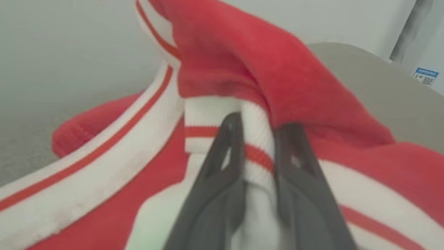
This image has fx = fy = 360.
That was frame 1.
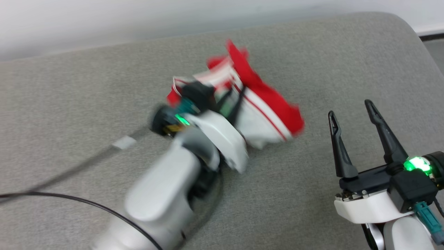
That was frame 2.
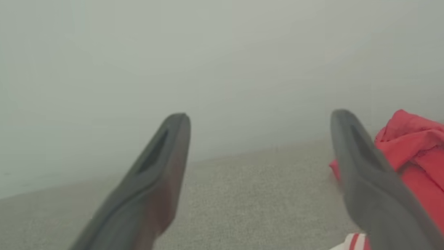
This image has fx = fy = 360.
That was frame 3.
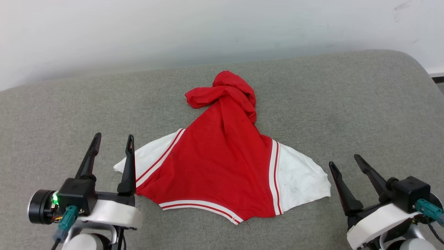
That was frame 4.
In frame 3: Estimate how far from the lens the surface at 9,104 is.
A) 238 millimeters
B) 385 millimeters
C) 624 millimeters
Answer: C) 624 millimeters
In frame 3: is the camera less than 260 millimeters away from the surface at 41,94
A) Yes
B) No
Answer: B) No
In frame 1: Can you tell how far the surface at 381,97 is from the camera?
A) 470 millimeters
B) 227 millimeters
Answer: A) 470 millimeters
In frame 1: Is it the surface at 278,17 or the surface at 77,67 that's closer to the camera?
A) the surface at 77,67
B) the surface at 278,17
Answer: A) the surface at 77,67
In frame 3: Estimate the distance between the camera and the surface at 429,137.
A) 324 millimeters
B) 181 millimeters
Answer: A) 324 millimeters
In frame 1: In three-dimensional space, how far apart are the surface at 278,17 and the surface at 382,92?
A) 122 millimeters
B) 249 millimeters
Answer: B) 249 millimeters
